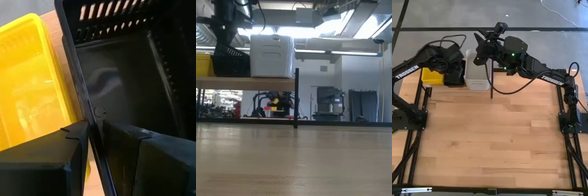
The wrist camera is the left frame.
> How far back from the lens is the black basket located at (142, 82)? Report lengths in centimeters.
20.3 centimeters, roughly.
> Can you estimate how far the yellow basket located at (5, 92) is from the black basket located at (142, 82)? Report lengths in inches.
About 6.7 inches, straight-line.
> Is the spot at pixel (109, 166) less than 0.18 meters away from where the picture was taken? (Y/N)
Y
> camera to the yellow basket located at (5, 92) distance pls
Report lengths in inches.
I'd say 8.5 inches.
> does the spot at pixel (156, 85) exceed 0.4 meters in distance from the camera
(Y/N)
N
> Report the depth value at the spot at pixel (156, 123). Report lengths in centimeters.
Depth: 19.8 centimeters.
